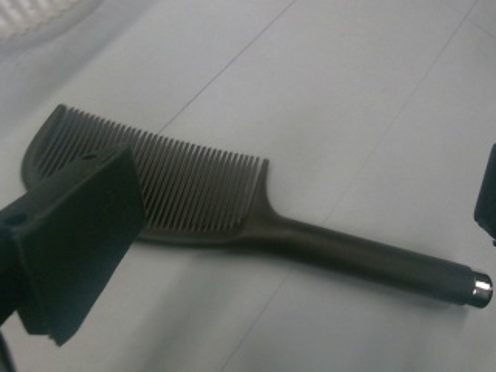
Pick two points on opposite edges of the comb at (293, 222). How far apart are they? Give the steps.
True span ~ 21.9 cm
Edge pixels: (26, 152), (487, 274)
Apparent span = sqrt((487 - 26)**2 + (274 - 152)**2) = 477 px
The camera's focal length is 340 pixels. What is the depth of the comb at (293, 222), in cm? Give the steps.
Depth = focal length * true span / apparent span = 340 * 21.9 / 477 = 15.6 cm
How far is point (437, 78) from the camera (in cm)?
20.8
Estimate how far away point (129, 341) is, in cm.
13.9
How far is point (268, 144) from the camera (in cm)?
17.5
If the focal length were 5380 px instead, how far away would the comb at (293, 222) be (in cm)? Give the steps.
Depth = focal length * true span / apparent span = 5380 * 21.9 / 477 = 247.0 cm
